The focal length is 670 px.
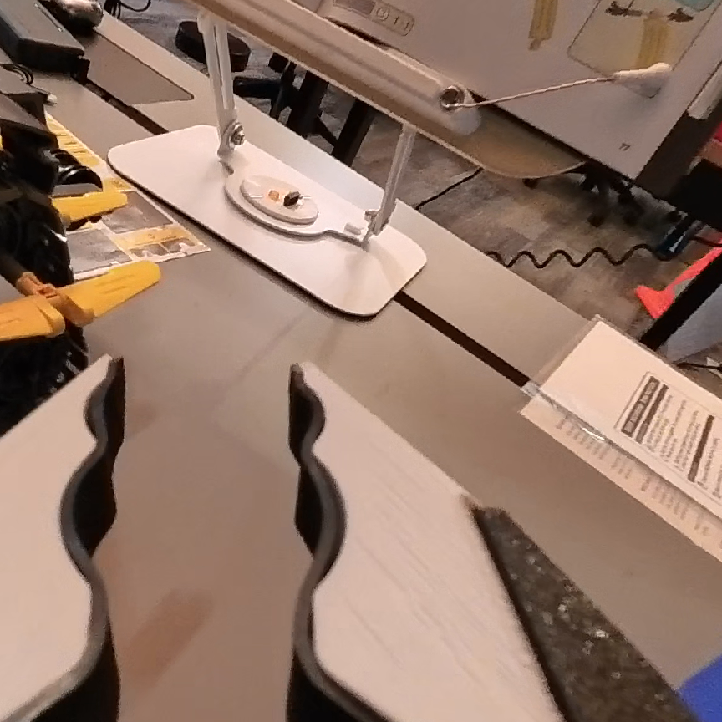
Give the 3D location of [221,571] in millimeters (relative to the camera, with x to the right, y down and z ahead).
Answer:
(-56, 83, 251)

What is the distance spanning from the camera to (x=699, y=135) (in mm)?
369

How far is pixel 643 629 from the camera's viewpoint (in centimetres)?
34.6

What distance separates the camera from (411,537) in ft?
0.29

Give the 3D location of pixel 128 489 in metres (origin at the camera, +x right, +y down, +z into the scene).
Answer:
(-0.097, 0.054, 0.260)

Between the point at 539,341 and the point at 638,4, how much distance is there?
24.2cm

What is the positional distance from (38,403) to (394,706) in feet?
0.80

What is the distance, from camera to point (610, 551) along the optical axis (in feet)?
1.26

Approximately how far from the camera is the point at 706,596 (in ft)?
1.28

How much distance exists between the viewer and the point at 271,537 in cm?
27.7

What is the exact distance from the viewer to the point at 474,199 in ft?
11.14

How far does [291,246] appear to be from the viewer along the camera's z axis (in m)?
0.48

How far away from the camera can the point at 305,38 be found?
374 millimetres

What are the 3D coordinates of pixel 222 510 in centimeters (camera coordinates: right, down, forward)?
(-6.0, 6.4, 27.5)
